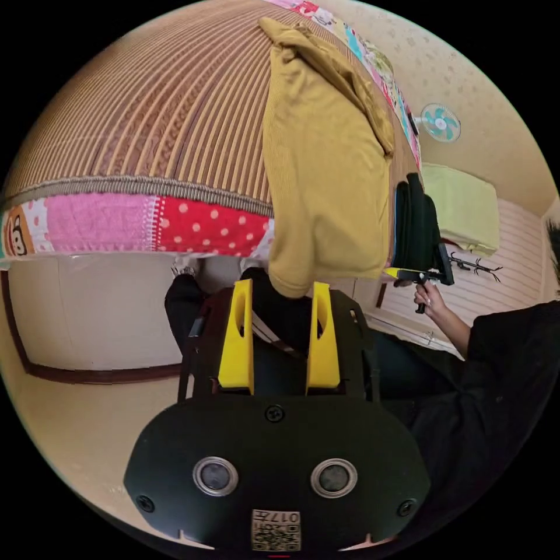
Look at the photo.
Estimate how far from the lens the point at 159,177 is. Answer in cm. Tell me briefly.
11.7 cm, roughly.
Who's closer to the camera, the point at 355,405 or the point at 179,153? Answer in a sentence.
The point at 355,405 is closer to the camera.
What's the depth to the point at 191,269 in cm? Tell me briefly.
About 73.1 cm.
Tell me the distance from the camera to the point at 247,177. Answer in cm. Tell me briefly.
17.6 cm or so.
